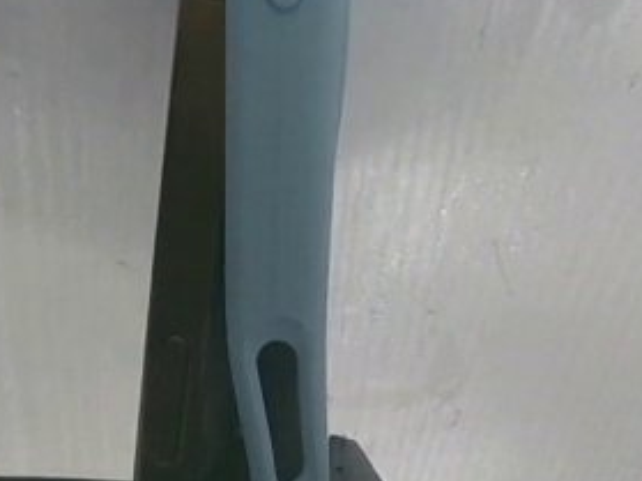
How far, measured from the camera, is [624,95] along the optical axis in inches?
7.50

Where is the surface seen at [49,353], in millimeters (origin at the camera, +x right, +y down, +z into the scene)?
(-67, 28, 218)

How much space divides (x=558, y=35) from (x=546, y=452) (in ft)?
0.35

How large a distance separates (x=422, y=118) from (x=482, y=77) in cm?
1.5

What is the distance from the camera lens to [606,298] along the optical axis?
0.695 feet

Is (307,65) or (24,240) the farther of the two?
(24,240)

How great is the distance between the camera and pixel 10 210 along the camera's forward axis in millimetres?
201

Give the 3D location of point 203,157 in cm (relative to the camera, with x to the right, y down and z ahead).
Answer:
(-1.4, -1.0, 11.2)

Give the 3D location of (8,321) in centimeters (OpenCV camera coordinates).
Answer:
(-7.5, 1.9, 21.3)

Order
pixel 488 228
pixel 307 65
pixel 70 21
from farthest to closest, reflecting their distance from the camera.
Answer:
pixel 488 228 > pixel 70 21 > pixel 307 65

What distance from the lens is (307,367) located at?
0.355 ft

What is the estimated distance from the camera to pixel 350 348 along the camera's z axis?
21.8 cm

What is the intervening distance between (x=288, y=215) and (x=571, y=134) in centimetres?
10.9

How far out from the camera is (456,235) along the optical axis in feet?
0.67

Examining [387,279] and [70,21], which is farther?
[387,279]

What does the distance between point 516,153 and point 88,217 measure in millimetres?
95

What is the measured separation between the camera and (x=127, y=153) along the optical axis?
19.5 centimetres

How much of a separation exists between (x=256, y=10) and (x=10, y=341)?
0.482 ft

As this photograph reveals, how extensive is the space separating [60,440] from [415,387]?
93 mm

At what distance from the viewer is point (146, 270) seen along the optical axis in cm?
20.7

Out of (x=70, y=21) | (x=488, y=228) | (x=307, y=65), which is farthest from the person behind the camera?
(x=488, y=228)

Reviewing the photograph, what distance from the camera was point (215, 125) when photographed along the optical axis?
0.363 feet

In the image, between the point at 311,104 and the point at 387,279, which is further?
the point at 387,279
